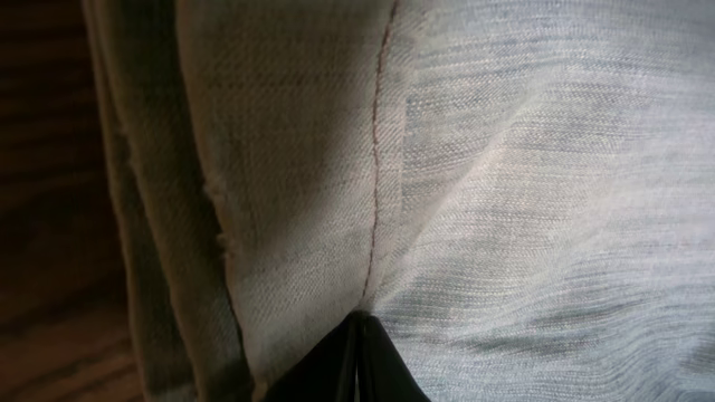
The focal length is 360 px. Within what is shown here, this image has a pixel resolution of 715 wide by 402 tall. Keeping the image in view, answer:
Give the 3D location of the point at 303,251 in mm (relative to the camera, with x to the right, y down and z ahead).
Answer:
(-14, 12, 89)

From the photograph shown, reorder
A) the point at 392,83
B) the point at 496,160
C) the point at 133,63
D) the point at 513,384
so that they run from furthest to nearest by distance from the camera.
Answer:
the point at 513,384 → the point at 496,160 → the point at 392,83 → the point at 133,63

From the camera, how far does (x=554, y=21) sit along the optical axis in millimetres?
94

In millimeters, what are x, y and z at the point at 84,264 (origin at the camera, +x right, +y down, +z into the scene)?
(-56, 13, 73)

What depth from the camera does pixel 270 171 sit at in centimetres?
8.0

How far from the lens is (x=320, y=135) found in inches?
3.24

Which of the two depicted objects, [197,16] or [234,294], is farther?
[234,294]

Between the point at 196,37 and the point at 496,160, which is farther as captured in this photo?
the point at 496,160

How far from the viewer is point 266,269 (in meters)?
0.09

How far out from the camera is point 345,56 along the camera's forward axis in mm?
79

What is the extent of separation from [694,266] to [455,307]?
0.11 meters

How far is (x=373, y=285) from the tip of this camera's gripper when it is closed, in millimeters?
14

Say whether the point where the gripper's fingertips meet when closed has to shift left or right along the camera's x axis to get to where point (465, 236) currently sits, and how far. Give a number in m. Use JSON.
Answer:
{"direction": "right", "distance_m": 0.033}

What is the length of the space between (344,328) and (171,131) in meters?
0.06

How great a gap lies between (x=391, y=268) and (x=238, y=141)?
0.182 ft

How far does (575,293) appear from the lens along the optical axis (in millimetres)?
139

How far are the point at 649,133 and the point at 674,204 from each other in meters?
0.04

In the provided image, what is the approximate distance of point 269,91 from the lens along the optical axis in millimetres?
75

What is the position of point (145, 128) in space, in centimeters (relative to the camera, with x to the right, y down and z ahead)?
(-4.1, -1.4, 7.0)

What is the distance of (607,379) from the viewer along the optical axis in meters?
0.16

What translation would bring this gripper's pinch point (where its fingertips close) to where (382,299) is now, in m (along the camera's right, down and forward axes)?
(0.008, -0.005, 0.012)

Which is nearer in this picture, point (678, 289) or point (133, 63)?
point (133, 63)

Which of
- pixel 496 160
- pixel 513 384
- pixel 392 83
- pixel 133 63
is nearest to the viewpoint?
pixel 133 63

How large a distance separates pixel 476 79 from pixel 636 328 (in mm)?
141

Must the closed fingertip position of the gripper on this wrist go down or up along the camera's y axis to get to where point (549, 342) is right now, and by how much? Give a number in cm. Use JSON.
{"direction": "down", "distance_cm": 2.2}

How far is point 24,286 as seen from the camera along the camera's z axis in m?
0.07

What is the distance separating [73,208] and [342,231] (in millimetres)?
56
